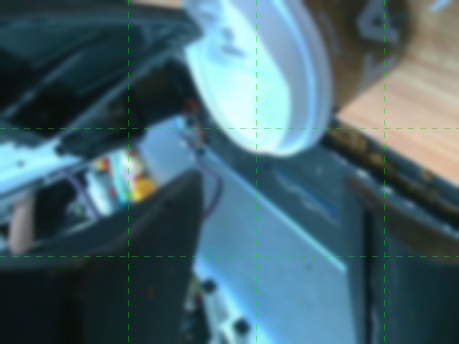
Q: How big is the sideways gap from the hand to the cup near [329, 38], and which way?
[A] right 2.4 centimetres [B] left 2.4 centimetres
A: A
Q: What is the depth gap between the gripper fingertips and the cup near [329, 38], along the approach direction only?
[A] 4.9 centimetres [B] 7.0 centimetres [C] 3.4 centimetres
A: A
